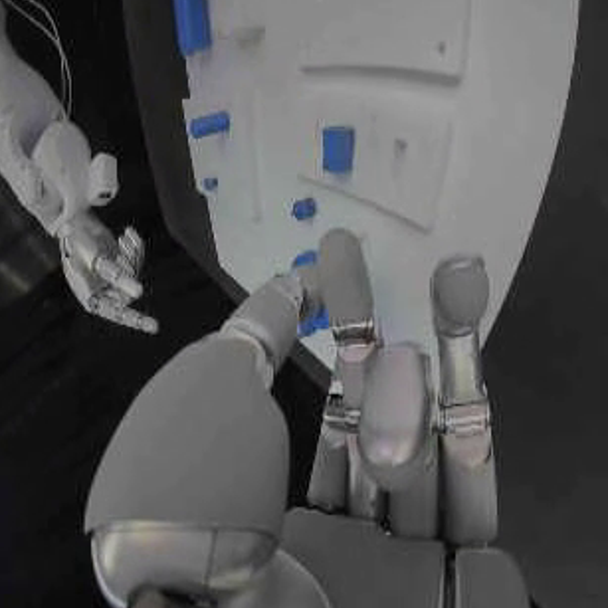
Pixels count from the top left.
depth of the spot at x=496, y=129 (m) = 0.10
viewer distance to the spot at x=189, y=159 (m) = 0.35
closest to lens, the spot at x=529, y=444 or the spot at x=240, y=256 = spot at x=529, y=444
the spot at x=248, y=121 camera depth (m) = 0.22
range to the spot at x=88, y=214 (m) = 0.29
